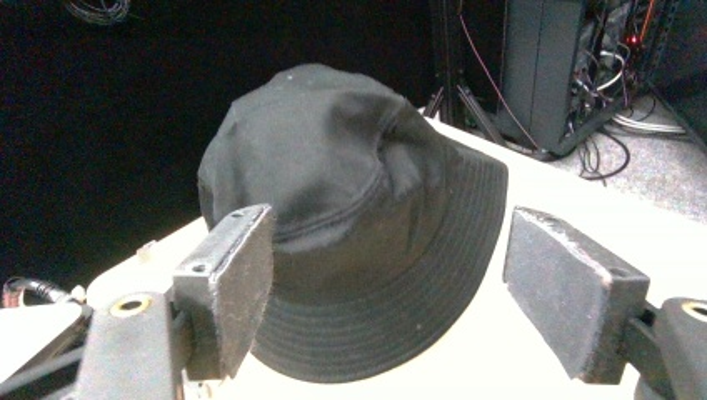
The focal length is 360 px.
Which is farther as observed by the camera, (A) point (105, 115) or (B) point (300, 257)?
(A) point (105, 115)

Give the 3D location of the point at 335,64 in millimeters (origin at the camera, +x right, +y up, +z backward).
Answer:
(-58, 469, -1253)

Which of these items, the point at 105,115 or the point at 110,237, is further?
the point at 110,237

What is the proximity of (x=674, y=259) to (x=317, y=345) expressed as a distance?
347 mm

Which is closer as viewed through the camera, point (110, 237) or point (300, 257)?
point (300, 257)

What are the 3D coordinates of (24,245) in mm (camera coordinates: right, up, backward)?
(-884, -124, -968)

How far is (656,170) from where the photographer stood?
1.286 metres

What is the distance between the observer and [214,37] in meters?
1.002

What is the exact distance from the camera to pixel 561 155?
4.634 ft

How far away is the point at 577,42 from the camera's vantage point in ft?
3.723

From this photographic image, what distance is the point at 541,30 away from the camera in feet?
3.886

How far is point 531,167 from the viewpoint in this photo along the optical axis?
19.26 inches

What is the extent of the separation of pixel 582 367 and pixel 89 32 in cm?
110.5

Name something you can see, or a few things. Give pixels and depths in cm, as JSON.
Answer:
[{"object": "equipment rack", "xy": [576, 57], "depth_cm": 116.9}]

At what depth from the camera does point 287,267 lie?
9.01 inches

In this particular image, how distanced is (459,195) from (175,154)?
3.318 ft

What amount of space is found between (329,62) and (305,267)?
113.3 cm

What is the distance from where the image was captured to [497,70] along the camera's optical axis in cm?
137.8
